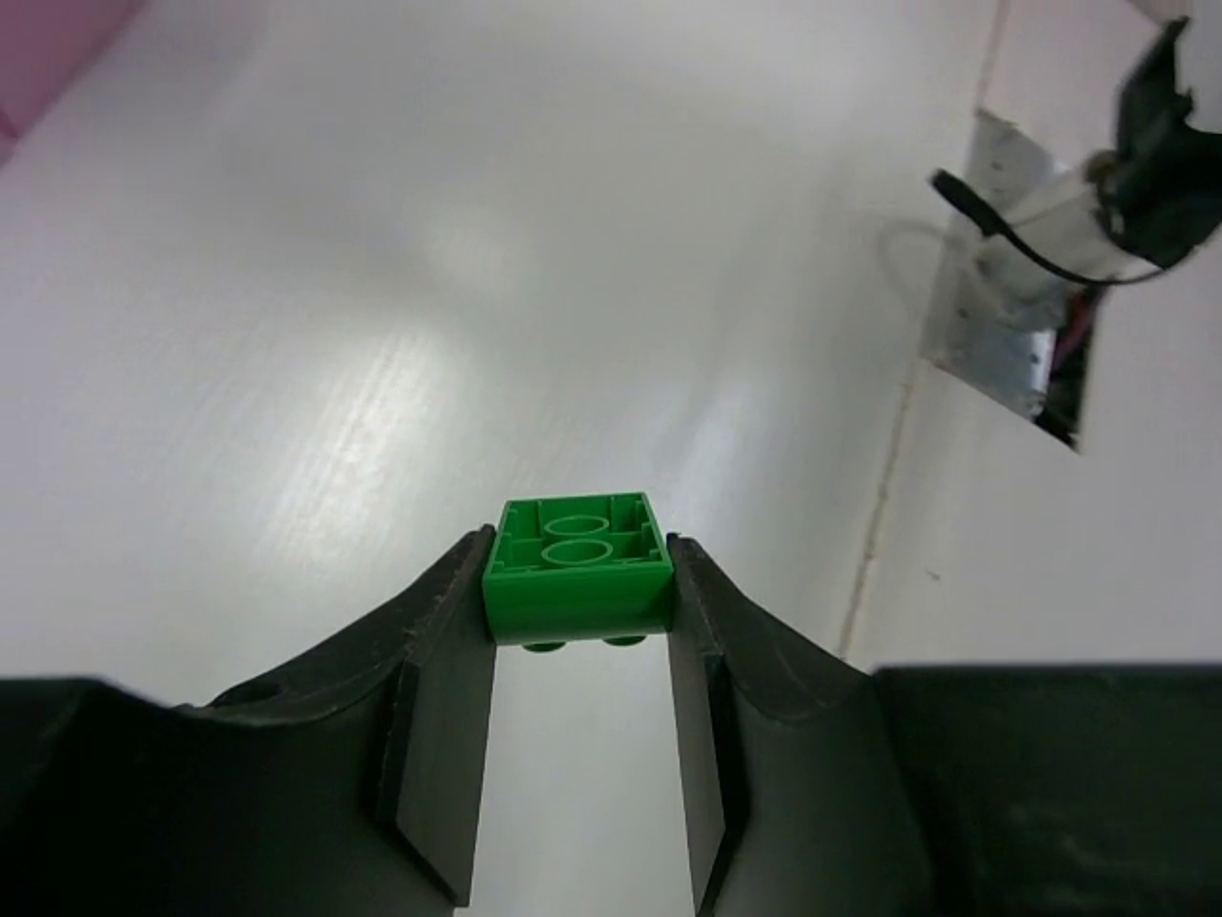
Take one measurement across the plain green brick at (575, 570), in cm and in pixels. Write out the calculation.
True size: about 3.2 cm
Edges: (481, 576), (671, 564)
Apparent size = sqrt((671 - 481)^2 + (576 - 564)^2) = 190 px
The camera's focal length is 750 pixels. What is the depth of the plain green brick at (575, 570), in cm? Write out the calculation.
Depth = focal length * true size / apparent size = 750 * 3.2 / 190 = 12.6 cm
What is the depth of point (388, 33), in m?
0.360
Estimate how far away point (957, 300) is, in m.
0.462
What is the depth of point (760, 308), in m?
0.408
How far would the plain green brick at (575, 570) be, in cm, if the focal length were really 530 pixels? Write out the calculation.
Depth = focal length * true size / apparent size = 530 * 3.2 / 190 = 8.9 cm
